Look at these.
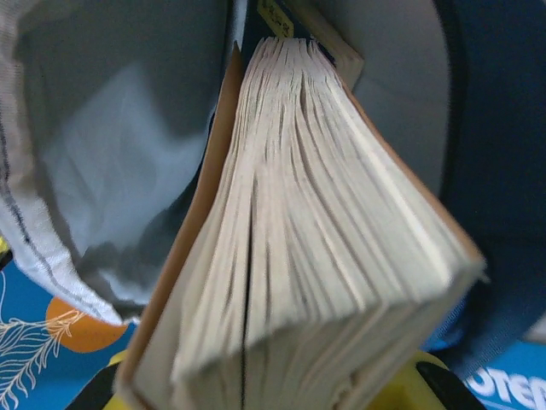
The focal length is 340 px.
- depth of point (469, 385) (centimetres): 22.4
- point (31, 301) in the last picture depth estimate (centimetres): 67.3
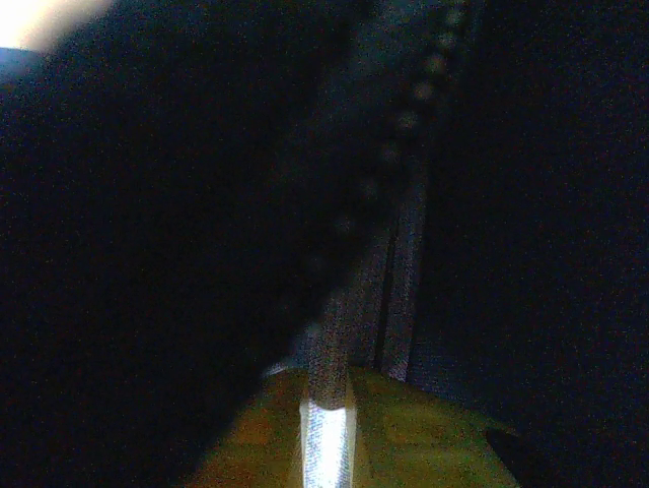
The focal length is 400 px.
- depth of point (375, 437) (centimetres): 6.2
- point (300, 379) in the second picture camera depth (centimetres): 8.3
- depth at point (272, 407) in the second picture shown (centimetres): 7.1
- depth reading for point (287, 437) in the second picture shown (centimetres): 6.4
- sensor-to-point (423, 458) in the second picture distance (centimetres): 5.8
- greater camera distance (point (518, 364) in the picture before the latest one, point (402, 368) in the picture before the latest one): point (518, 364) in the picture before the latest one
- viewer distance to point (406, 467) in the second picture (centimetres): 5.7
